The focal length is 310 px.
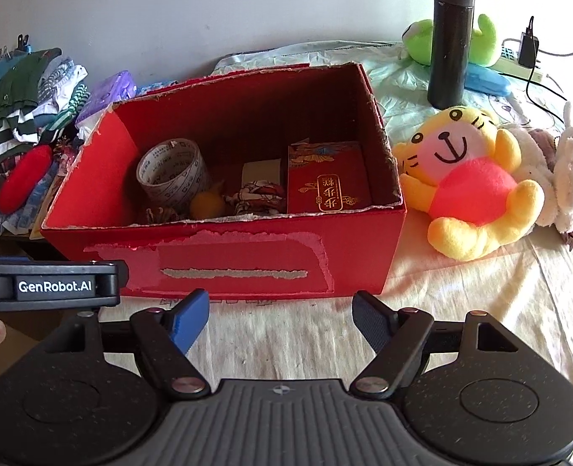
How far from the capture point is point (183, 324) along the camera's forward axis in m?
0.098

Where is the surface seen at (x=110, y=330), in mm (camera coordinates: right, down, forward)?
(-53, 30, 81)

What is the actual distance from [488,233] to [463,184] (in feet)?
0.173

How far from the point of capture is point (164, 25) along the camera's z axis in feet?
1.882

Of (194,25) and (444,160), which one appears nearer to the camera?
(444,160)

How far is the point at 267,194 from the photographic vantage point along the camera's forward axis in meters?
0.317

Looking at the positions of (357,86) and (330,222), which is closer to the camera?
(330,222)

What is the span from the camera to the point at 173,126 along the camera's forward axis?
347 millimetres

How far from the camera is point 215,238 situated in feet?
0.657

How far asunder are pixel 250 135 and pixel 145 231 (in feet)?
0.681

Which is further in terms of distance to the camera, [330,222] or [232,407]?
[330,222]

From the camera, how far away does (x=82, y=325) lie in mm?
76

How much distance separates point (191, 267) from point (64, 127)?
23.34 inches

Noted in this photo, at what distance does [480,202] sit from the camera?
0.248 meters

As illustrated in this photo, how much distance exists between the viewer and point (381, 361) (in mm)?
67

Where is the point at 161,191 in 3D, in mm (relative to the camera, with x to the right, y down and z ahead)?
(-135, -44, 320)

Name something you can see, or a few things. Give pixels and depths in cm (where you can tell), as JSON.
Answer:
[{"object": "red cardboard box", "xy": [241, 259], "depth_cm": 22.5}, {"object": "small red carton", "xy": [327, 179], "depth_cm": 30.8}, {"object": "tape roll", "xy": [173, 175]}, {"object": "yellow tiger plush", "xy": [471, 179], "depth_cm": 25.9}]

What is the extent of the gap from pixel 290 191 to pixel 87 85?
0.802 metres
